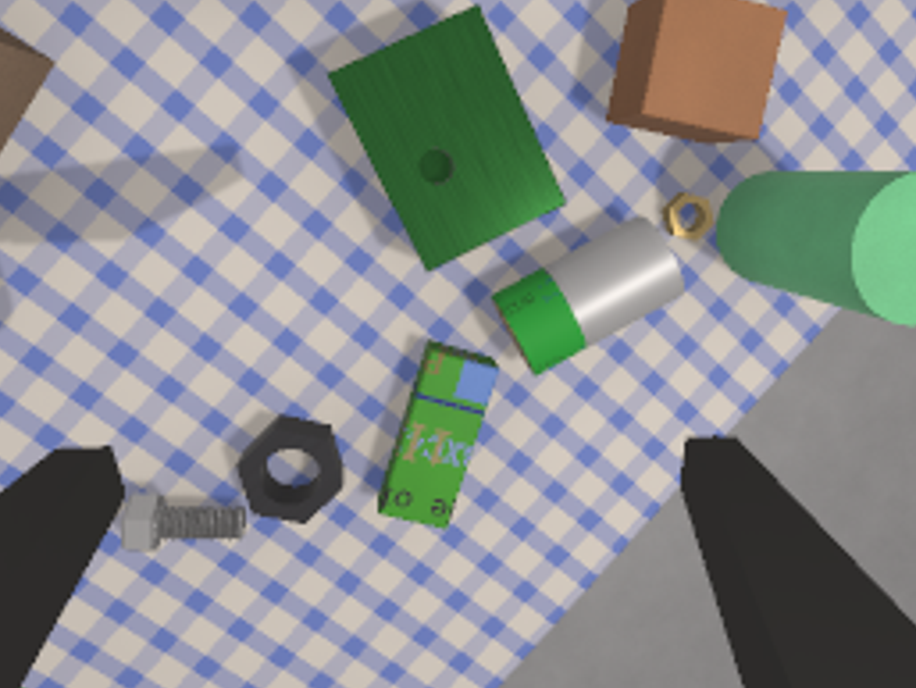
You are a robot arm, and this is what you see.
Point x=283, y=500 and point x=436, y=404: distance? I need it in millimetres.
64mm.
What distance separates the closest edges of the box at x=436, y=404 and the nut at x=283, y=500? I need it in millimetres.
15mm.
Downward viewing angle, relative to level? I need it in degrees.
76°.
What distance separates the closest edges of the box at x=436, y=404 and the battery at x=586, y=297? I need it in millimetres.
9mm.
